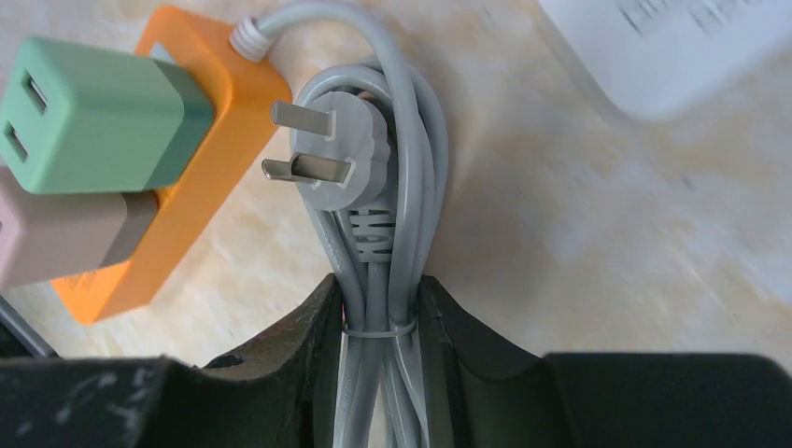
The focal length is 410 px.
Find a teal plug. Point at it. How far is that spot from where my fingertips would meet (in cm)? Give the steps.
Where the fingertips would meet: at (385, 282), depth ≈ 14.9 cm
Teal plug: at (108, 111), depth ≈ 10.9 cm
Forward = object depth − fingertip depth = 10.9 − 14.9 = -4.0 cm
Right of the fingertips ≈ -7.5 cm
Down from the fingertips ≈ -5.2 cm
Straight-line distance = √(forward² + right² + down²) = √((-4.0)² + (-7.5)² + (-5.2)²) = 10.0 cm
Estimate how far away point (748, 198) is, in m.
0.109
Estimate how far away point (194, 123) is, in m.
0.134
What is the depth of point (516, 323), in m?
0.141
